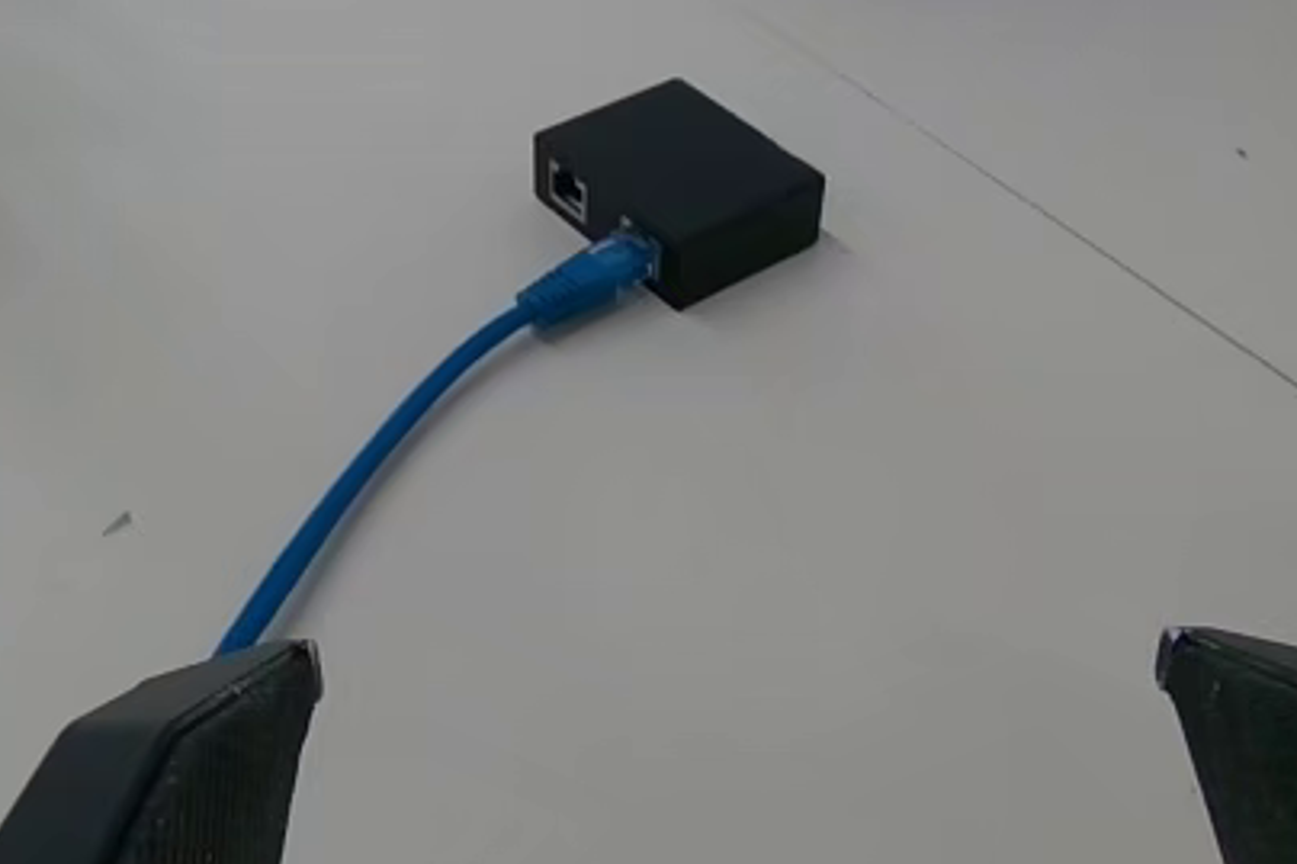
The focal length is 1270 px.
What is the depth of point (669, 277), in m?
0.278
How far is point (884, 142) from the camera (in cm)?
33.2
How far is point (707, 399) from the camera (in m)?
0.266
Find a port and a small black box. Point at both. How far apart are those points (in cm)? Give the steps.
Port: pixel (573, 194), depth ≈ 29.7 cm
Small black box: pixel (666, 162), depth ≈ 29.0 cm
Difference across the image ≈ 2.2 cm
Depth difference = 29.7 - 29.0 = 0.7 cm
Straight-line distance = √(difference across the image² + depth difference²) = √(2.2² + 0.7²) = 2.3 cm
